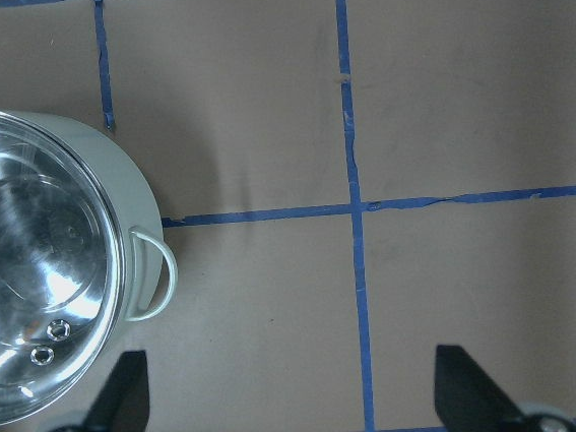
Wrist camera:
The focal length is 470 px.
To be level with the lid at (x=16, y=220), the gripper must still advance 29.8 cm.
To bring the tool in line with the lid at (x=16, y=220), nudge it left.
